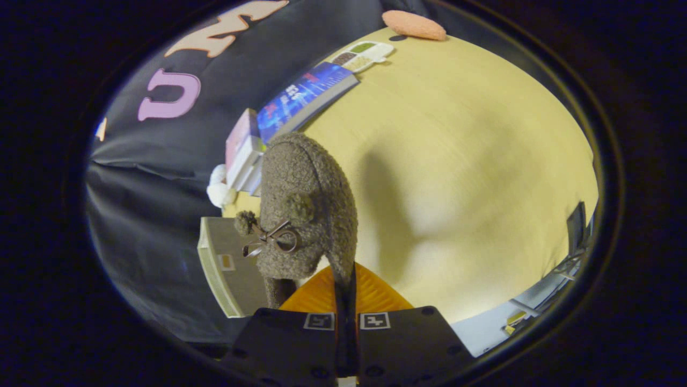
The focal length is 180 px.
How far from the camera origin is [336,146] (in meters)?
0.32

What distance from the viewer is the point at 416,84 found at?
235mm

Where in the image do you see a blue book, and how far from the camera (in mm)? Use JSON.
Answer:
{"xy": [303, 97], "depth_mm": 324}

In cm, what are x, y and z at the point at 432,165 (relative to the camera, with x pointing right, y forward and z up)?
(11.9, 22.1, 5.6)

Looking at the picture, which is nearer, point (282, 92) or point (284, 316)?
point (284, 316)

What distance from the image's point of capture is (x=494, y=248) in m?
0.16

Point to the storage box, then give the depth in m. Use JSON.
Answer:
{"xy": [225, 269], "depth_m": 0.259}

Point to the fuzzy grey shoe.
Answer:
(308, 215)

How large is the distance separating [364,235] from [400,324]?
0.713 feet

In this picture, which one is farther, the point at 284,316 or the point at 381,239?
the point at 381,239

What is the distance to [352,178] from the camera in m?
0.29

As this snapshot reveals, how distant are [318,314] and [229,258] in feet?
1.06

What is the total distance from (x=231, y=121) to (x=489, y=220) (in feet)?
3.02

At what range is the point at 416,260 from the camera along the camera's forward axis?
0.22 metres

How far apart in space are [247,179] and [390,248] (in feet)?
1.28

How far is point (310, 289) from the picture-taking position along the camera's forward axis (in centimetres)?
9.9

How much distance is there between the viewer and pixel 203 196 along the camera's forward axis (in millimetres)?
723

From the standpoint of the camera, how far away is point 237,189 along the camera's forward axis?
1.367 ft

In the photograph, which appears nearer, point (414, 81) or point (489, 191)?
point (489, 191)

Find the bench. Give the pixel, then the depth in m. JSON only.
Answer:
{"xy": [455, 161], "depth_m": 0.202}

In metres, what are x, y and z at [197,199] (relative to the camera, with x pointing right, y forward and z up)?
(-0.798, 0.685, 0.005)
